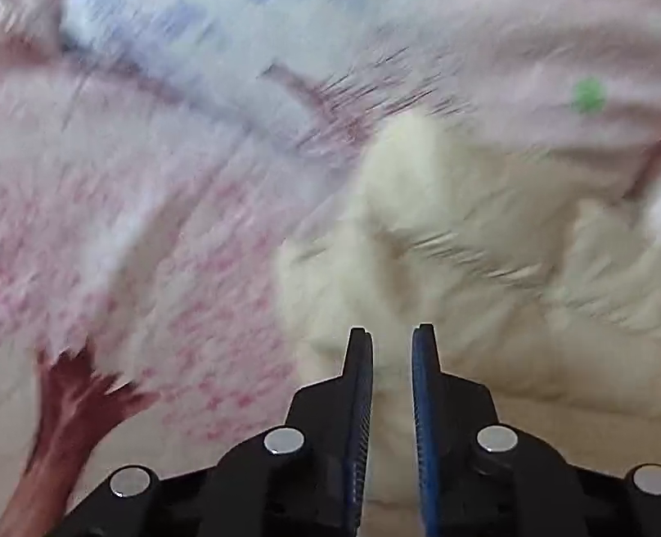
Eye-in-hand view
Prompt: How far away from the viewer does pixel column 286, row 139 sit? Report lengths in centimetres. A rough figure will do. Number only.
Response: 27

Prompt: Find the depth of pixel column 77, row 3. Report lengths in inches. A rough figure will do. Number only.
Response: 9

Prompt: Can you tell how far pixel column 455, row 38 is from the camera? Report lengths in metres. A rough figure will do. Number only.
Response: 0.22

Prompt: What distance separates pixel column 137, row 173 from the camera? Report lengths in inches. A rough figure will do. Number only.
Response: 9

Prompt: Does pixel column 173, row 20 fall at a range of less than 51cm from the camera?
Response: yes

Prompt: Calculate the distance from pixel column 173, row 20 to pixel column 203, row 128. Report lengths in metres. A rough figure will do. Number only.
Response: 0.06

